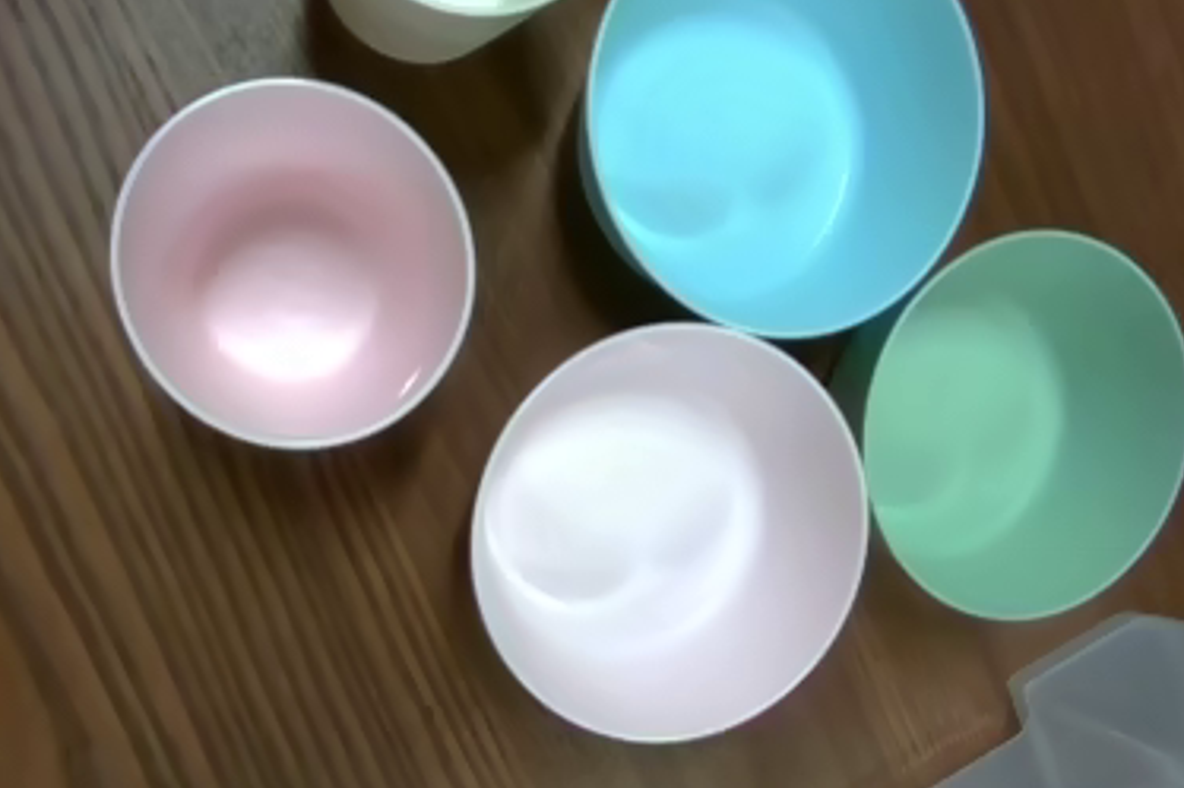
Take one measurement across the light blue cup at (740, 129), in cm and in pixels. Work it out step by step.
Actual span ≈ 11.4 cm
Edge pixels: (587, 129), (982, 129)
Span in the image = 982 − 587 = 395 px
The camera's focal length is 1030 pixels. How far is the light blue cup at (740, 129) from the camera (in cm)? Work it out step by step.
Depth = focal length × actual span ÷ span in the image = 1030 × 11.4 ÷ 395 = 29.7 cm
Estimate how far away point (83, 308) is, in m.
0.285
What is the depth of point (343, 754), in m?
0.321
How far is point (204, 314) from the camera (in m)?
0.291
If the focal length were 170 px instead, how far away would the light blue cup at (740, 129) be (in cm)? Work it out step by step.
Depth = focal length × actual span ÷ span in the image = 170 × 11.4 ÷ 395 = 4.9 cm
